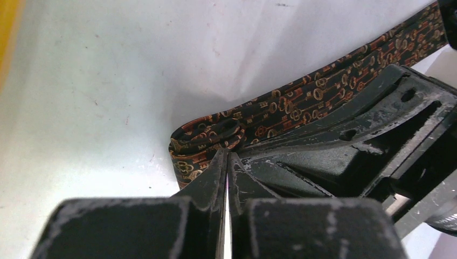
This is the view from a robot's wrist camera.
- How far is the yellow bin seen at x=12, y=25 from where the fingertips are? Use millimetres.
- I'd put it at 126 mm.
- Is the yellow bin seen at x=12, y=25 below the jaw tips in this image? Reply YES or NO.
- NO.
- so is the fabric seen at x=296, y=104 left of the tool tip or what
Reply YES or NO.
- NO.
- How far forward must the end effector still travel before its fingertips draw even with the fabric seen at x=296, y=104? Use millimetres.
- It's 58 mm.
